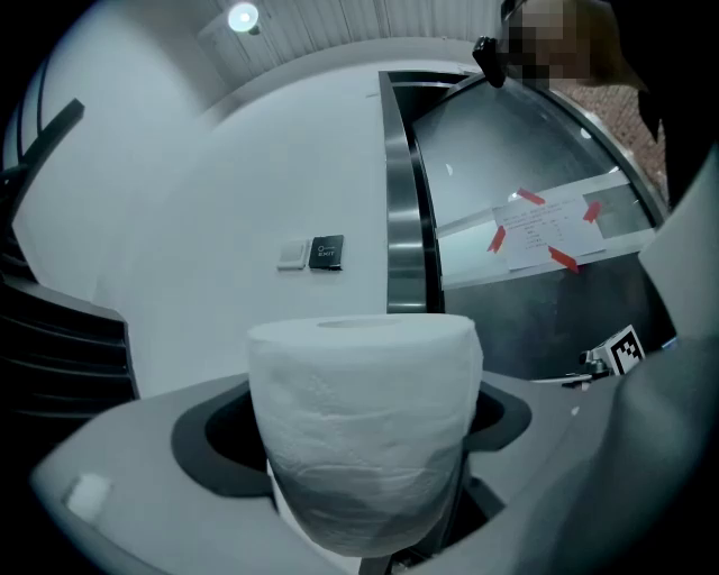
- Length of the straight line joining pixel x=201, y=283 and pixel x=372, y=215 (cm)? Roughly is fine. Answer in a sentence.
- As the crow flies, pixel x=201, y=283 to pixel x=372, y=215 is 67 cm.
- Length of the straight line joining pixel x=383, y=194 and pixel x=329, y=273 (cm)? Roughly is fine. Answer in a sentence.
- As the crow flies, pixel x=383, y=194 to pixel x=329, y=273 is 26 cm.
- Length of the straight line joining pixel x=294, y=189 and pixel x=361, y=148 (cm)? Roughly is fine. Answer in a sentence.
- As the crow flies, pixel x=294, y=189 to pixel x=361, y=148 is 29 cm.
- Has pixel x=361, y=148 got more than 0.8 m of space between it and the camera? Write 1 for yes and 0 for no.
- 0
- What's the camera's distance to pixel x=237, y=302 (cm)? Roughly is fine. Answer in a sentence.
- The range from the camera to pixel x=237, y=302 is 45 cm.
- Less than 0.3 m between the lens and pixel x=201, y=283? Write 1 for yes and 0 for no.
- 0
